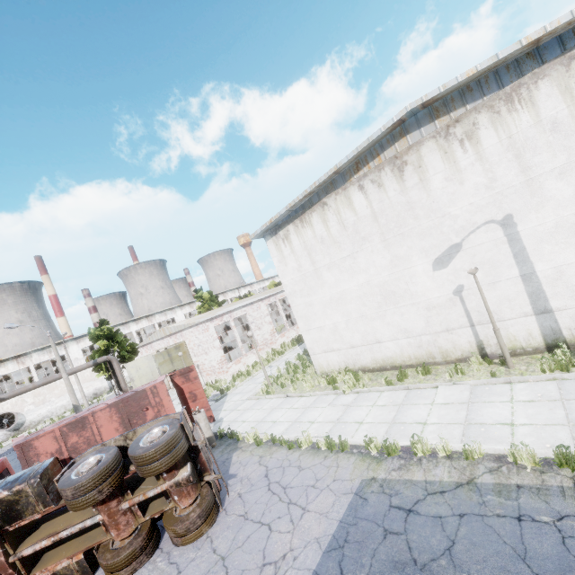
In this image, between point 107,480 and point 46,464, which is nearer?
point 107,480

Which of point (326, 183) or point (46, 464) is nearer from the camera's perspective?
point (46, 464)

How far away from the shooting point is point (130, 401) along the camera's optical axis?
12.2 meters

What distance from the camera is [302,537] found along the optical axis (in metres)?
5.92

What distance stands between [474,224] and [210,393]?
1787 centimetres

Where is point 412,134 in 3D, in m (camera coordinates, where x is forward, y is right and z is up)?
(9.93, 4.33, 5.29)

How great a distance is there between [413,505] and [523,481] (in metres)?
2.03

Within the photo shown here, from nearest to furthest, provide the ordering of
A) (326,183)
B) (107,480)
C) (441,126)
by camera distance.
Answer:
(107,480), (441,126), (326,183)

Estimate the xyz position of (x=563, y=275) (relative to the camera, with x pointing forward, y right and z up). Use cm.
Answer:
(846, 813, 36)

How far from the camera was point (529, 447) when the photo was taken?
5.46 metres

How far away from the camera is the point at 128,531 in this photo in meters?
7.09

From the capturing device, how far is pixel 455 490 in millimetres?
5621

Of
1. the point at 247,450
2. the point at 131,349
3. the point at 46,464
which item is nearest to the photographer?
the point at 46,464

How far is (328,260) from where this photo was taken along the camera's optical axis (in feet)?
42.6

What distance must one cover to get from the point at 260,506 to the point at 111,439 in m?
4.27

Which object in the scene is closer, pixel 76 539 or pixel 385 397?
pixel 76 539

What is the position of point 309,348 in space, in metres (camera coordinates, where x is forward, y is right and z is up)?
(14.78, 1.13, -3.12)

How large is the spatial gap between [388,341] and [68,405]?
157ft

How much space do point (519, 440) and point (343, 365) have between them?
26.0ft

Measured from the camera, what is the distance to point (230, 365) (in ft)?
74.2

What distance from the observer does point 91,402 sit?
130 feet

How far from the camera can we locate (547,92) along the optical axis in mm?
7824

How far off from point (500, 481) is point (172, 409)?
11.8 m
